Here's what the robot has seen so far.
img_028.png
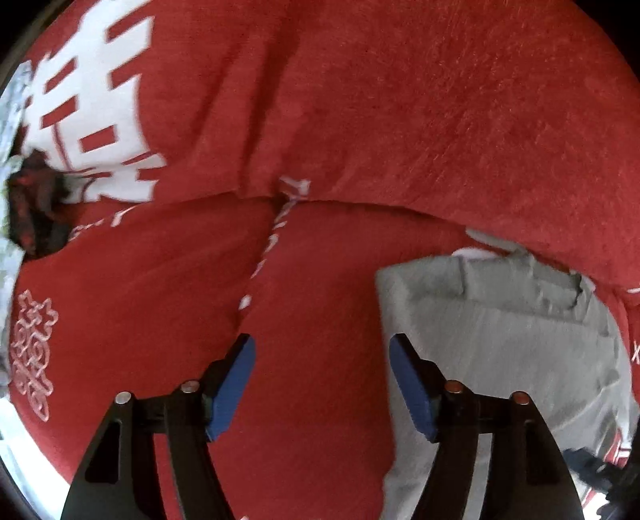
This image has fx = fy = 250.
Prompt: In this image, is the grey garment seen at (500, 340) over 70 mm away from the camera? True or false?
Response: True.

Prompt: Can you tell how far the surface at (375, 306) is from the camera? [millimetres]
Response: The surface at (375, 306) appears at a camera distance of 197 mm.

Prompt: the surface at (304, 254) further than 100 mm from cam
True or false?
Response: True.

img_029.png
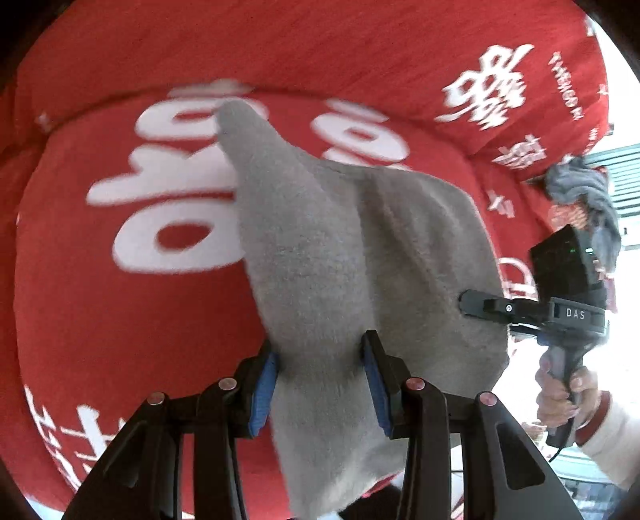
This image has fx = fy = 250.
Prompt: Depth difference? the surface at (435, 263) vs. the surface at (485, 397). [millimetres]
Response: The surface at (435, 263) is more remote from the camera than the surface at (485, 397) by 110 mm.

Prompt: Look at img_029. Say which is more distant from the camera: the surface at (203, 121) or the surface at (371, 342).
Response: Out of the surface at (203, 121) and the surface at (371, 342), the one further from the camera is the surface at (203, 121).

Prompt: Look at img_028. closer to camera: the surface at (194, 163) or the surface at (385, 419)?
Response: Depth-wise, of the surface at (194, 163) and the surface at (385, 419), the nearer is the surface at (385, 419).

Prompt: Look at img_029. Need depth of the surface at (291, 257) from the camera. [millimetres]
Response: Relative to the camera, the surface at (291, 257) sits at a depth of 127 mm.

